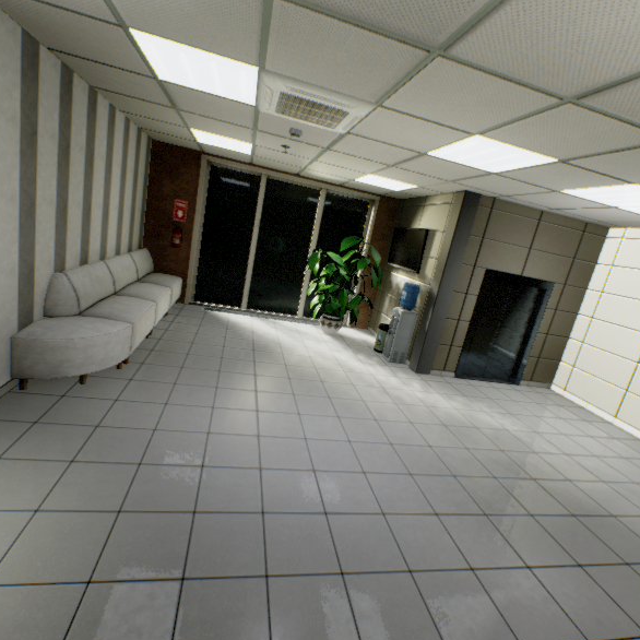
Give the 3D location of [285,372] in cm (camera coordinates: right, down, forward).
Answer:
(-53, 80, 534)

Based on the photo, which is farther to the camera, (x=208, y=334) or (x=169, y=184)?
(x=169, y=184)

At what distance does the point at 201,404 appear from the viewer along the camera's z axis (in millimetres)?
3996

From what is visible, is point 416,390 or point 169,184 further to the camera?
point 169,184

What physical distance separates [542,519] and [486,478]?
0.56m

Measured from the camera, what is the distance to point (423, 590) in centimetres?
236

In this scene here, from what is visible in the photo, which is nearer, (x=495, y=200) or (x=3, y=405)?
(x=3, y=405)

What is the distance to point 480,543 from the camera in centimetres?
285

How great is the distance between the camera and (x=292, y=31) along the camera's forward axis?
212cm

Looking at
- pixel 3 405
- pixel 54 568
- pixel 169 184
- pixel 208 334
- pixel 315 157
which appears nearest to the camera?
pixel 54 568

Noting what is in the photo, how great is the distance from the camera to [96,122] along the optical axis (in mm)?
4485

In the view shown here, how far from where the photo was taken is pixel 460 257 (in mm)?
6044

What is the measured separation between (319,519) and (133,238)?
627 centimetres

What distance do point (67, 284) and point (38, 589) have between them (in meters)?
3.17

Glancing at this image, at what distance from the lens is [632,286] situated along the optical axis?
6.03 m

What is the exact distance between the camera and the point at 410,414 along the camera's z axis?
4.83 meters

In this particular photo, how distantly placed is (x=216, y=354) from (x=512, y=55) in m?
4.90

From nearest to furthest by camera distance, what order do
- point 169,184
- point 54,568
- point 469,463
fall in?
point 54,568
point 469,463
point 169,184

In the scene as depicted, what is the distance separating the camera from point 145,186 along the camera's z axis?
7.02m

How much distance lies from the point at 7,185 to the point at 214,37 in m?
2.25

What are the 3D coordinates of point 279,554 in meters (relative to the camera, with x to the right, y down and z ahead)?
(-0.28, 1.58, 2.39)

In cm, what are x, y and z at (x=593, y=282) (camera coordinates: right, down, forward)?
(522, -73, 670)

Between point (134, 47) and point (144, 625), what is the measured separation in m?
4.00
